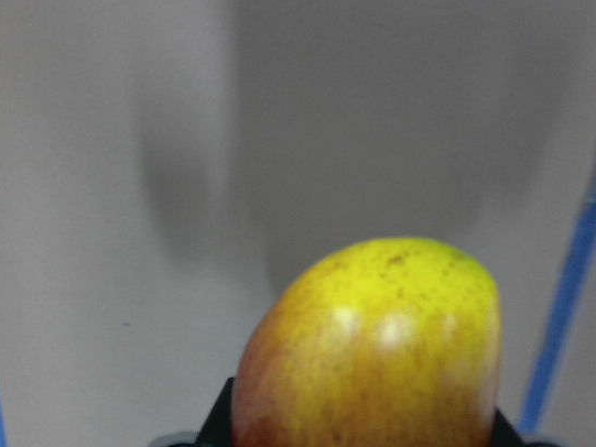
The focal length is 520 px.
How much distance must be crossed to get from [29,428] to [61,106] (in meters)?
0.156

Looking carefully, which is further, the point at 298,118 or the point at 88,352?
the point at 88,352

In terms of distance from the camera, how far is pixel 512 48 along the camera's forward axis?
0.592ft

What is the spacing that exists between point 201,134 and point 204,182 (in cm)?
1.8

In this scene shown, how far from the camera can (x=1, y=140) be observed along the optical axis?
192 millimetres

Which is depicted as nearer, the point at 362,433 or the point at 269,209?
the point at 362,433

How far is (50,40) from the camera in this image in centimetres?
17.9

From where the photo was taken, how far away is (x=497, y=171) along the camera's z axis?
7.72 inches

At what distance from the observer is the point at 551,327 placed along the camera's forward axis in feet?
0.723

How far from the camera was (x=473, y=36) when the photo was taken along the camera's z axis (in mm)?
179

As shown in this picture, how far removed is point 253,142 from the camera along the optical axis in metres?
0.194

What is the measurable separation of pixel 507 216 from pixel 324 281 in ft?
0.352

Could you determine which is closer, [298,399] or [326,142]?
[298,399]

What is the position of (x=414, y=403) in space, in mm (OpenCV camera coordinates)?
(26, 40, 112)

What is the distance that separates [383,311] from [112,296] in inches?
5.44

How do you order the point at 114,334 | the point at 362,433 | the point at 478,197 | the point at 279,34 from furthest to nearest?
the point at 114,334
the point at 478,197
the point at 279,34
the point at 362,433

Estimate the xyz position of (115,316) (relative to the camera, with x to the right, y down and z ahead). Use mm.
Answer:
(-78, 40, 220)

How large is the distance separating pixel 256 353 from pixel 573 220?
146mm

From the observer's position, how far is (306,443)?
11.2 cm

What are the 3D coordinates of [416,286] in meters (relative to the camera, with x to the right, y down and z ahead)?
(0.029, 0.015, 0.123)

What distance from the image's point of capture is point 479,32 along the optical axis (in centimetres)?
17.9

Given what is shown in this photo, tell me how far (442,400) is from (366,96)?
0.113 metres

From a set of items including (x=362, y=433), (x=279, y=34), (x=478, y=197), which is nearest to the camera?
(x=362, y=433)
